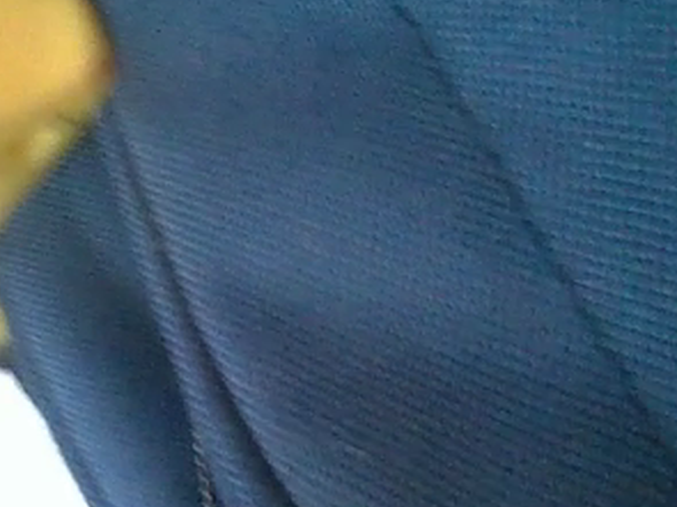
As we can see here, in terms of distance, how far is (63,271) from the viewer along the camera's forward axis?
105mm

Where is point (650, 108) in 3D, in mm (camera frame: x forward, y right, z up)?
(68, 22, 10)

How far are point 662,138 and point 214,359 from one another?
0.137ft

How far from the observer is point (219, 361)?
0.271ft

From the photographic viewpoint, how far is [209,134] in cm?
9.0

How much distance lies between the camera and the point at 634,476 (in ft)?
0.213

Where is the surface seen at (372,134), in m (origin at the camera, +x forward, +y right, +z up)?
(0.079, 0.003, 0.010)

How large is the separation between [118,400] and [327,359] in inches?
1.31

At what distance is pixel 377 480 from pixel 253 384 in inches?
0.58

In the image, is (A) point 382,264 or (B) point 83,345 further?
(B) point 83,345

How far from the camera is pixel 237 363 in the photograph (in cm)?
8.1

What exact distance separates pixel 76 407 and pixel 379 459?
0.144ft

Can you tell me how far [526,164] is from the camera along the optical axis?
0.235 ft

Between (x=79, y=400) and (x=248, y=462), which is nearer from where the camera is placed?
(x=248, y=462)

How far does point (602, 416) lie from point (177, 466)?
0.047 m

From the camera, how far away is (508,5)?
7.5cm

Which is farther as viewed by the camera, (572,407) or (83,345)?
(83,345)

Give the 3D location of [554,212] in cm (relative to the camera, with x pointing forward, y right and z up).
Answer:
(7.0, 1.6, 0.3)

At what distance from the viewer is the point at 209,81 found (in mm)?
91

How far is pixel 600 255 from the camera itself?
0.222 feet
